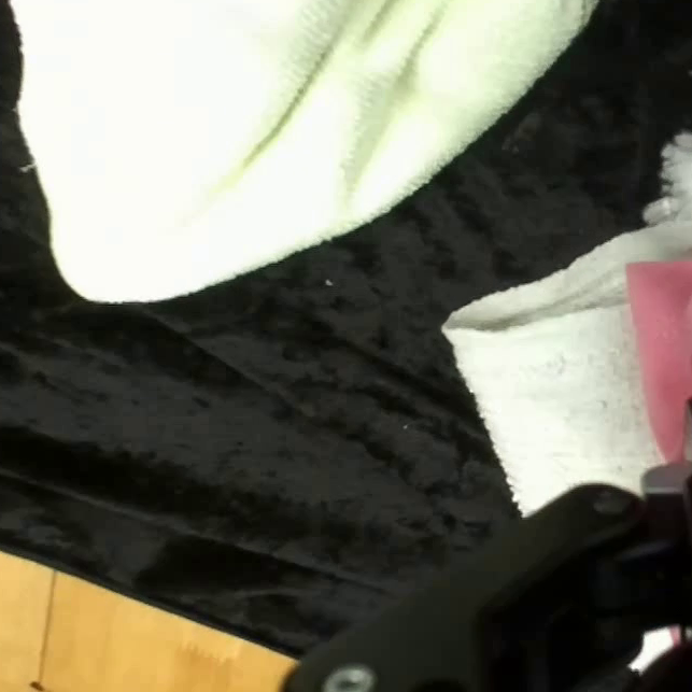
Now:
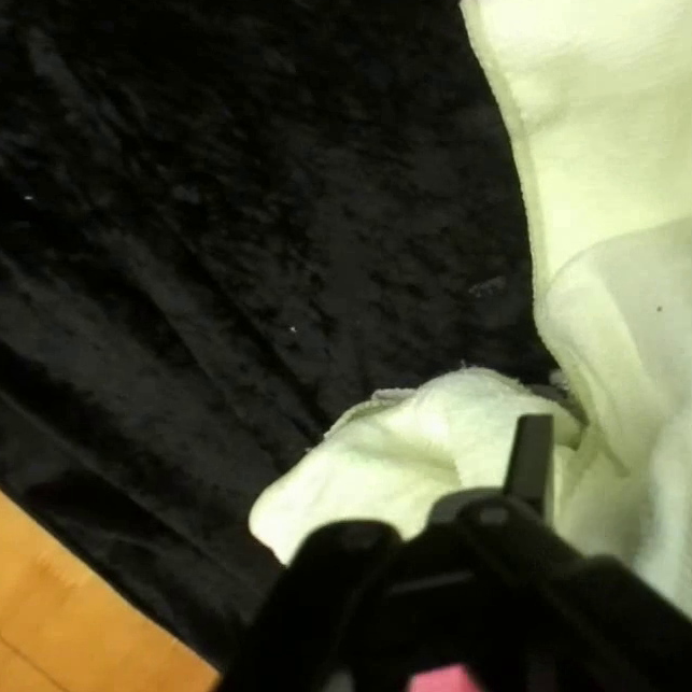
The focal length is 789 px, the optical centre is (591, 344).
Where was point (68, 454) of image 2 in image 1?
[158, 527]
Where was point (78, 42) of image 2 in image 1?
out of view
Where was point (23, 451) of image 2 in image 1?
[113, 541]
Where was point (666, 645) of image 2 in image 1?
on the gripper
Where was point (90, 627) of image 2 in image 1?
out of view
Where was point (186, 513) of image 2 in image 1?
[304, 542]
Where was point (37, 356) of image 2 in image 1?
[80, 436]
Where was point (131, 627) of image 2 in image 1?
hidden
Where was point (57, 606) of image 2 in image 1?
[223, 686]
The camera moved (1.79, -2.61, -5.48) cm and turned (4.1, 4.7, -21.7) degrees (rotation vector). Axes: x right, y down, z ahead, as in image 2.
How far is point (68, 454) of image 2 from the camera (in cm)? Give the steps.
In image 1: (158, 527)
Lens distortion: small
Corrected for the turn = (158, 527) rotated by (-4.1, -4.7, 21.7) degrees = (14, 399)
Parallax in y = 399 − 454 = -55 px
Pixels from centre = 399 − 344 = 55 px
Depth = (focal length × move down − pixels from centre × move ahead) ÷ parallax = (789 × (-2.61) − 55 × (-5.48)) ÷ (-55) = (-2059.29 − (-301.4)) ÷ (-55) = -1757.89 ÷ (-55) = 32.0 cm
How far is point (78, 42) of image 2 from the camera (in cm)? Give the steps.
In image 1: out of view, so can't triangulate
Depth by eye ≈ 26.8 cm
